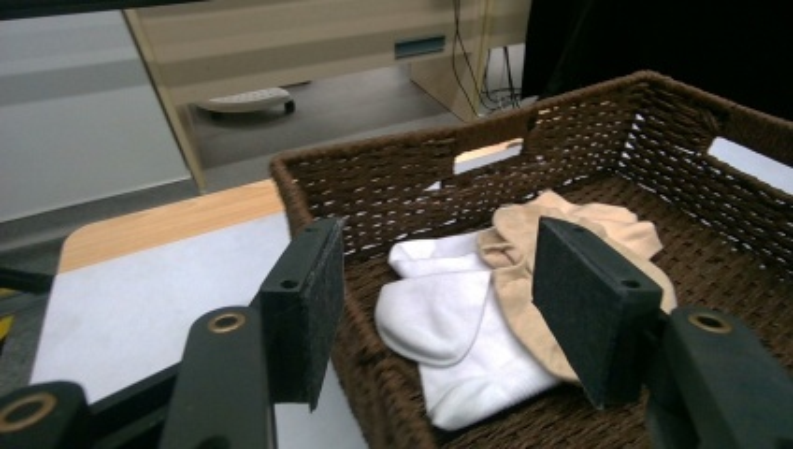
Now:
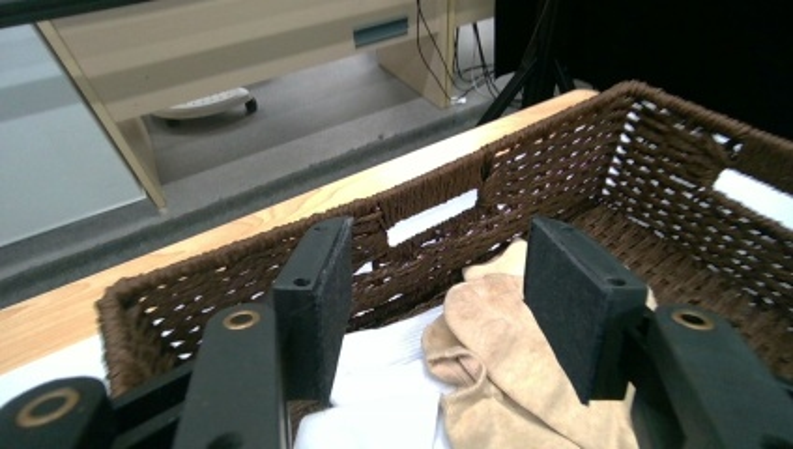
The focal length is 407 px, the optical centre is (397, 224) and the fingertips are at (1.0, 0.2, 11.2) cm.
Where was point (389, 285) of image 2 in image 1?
[450, 204]
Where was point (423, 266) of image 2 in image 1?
[476, 195]
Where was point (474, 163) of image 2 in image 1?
[523, 115]
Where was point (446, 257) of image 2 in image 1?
[492, 192]
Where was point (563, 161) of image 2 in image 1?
[590, 129]
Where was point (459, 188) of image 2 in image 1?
[510, 133]
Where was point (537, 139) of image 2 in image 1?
[572, 105]
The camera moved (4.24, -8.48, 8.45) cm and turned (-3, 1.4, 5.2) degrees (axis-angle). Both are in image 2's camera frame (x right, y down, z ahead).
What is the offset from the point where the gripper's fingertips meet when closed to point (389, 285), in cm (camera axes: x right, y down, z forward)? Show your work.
Same point in image 1: (450, 204)
Lens distortion: small
Without the rotation = (450, 204) rotated by (3, -1.4, -5.2) degrees = (437, 178)
Shift in y = 178 - 285 = -107 px
Pixels from centre = 178 - 224 = -46 px
Depth = (focal length × move down - pixels from centre × move ahead) / shift = (407 × (-8.48) - (-46) × 8.45) / (-107) = (-3451.36 - (-388.7)) / (-107) = -3062.66 / (-107) = 28.6 cm
Right of the camera = (x - centre x) × depth / focal length = (389 - 397) × 28.6 / 407 = -0.6 cm
Down from the camera = (y - centre y) × depth / focal length = (285 - 224) × 28.6 / 407 = 4.3 cm
From the fingertips = (right, down, depth) - fingertips = (-0.6, 4.3, 28.6) - (1.0, 0.2, 11.2) = (-1.6, 4.1, 17.4) cm
Would closing now pinch that exact spot? no
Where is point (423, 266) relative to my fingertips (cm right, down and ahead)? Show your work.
Same point in image 1: (476, 195)
Lens distortion: small
Without the rotation = (476, 195) rotated by (3, -1.4, -5.2) degrees = (462, 167)
Shift in y = 167 - 266 = -99 px
Pixels from centre = 167 - 224 = -57 px
Depth = (focal length × move down - pixels from centre × move ahead) / shift = (407 × (-8.48) - (-57) × 8.45) / (-99) = (-3451.36 - (-481.65)) / (-99) = -2969.71 / (-99) = 30.0 cm
Right of the camera = (x - centre x) × depth / focal length = (423 - 397) × 30.0 / 407 = 1.9 cm
Down from the camera = (y - centre y) × depth / focal length = (266 - 224) × 30.0 / 407 = 3.1 cm
From the fingertips = (right, down, depth) - fingertips = (1.9, 3.1, 30.0) - (1.0, 0.2, 11.2) = (0.9, 2.9, 18.8) cm
Would closing now pinch that exact spot? no
